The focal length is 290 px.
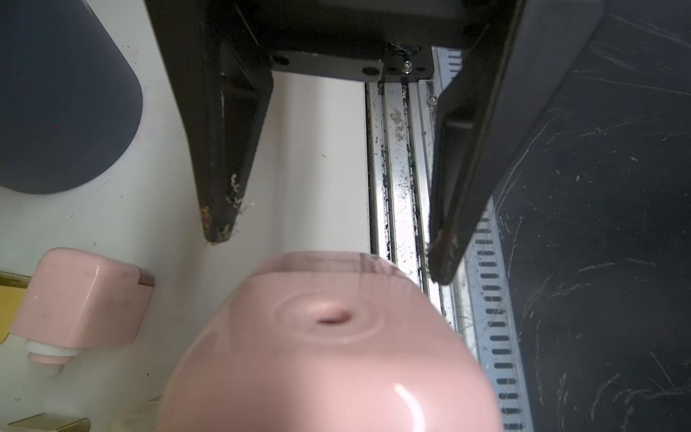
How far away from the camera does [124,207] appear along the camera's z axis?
0.303 metres

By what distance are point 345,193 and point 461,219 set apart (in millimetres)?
239

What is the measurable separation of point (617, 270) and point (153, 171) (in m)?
0.501

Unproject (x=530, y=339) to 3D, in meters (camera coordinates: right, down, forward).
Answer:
(0.173, 0.109, 0.283)

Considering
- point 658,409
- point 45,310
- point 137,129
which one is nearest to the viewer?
point 45,310

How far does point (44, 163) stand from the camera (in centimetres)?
26.1

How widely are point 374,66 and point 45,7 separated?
0.893 ft

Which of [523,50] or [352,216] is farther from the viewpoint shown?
[352,216]

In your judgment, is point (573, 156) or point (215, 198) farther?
point (573, 156)

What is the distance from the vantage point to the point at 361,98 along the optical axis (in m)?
0.366

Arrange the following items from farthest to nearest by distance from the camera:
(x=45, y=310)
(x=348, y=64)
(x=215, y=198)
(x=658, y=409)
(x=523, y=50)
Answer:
1. (x=658, y=409)
2. (x=45, y=310)
3. (x=348, y=64)
4. (x=215, y=198)
5. (x=523, y=50)

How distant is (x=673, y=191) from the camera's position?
0.342 metres

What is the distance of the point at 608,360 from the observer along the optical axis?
11.07 inches

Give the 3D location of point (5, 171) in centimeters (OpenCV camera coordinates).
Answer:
(-31.4, -3.9, 25.1)

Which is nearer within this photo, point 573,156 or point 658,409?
point 658,409

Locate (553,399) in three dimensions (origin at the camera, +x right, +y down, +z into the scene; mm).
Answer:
(184, 153, 268)

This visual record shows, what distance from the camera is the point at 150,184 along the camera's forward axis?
313 mm

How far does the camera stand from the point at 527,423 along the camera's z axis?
0.261m

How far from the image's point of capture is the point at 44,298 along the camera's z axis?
200mm

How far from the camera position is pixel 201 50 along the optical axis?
0.076 metres

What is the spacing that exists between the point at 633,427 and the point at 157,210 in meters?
0.488

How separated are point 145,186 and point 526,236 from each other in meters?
0.413

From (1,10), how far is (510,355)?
0.466 metres
